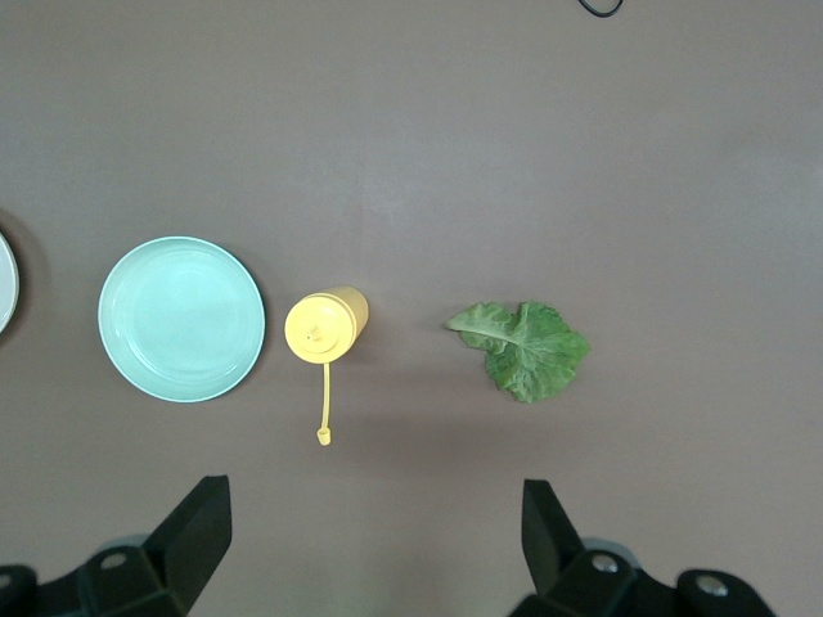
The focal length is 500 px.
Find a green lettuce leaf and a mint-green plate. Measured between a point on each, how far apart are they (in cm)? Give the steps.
Green lettuce leaf: pixel (530, 346), depth ≈ 59.6 cm
Mint-green plate: pixel (181, 318), depth ≈ 60.4 cm
Offset across the image ≈ 42.3 cm
Depth offset = 60.4 - 59.6 = 0.8 cm
Straight-line distance = sqrt(offset across the image^2 + depth offset^2) = sqrt(42.3^2 + 0.8^2) = 42.3 cm
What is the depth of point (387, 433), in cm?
62.5
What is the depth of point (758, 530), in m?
0.64
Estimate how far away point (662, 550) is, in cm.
64.0
